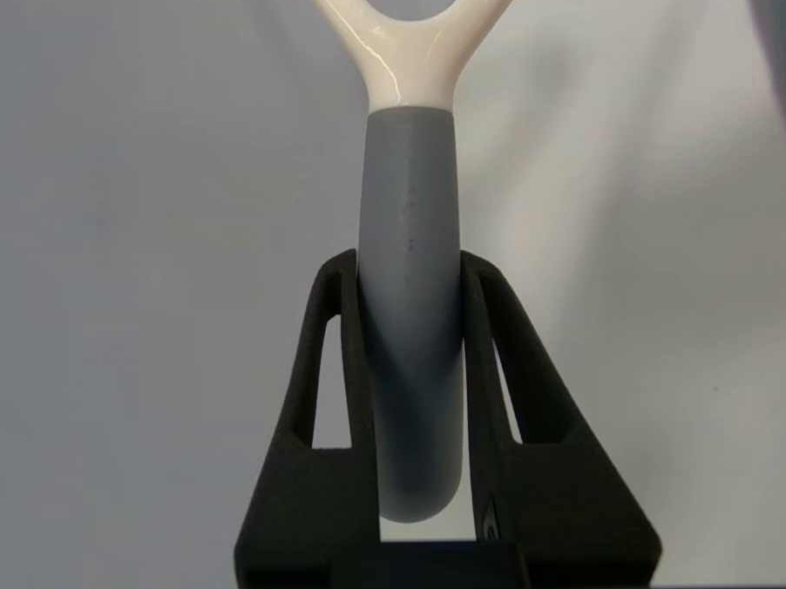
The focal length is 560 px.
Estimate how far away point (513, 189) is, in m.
0.22
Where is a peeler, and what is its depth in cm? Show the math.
Position in the image: (409, 261)
Edge pixels: (412, 21), (412, 522)
Size in pixels = 522 - 21 = 501 px
True size ≈ 9.9 cm
Distance = focal length * true size / size in pixels = 560 * 9.9 / 501 = 11.1 cm
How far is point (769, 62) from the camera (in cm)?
15.1
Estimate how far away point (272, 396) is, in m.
0.24
